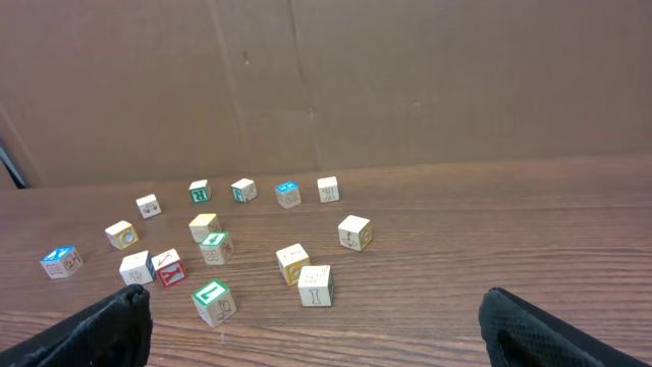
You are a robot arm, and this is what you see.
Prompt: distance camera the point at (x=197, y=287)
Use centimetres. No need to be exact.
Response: 40 centimetres

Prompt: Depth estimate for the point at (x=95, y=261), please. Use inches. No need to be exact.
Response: 19 inches

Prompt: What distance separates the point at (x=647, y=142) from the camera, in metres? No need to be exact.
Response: 0.52 metres

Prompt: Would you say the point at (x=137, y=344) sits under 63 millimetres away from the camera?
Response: no

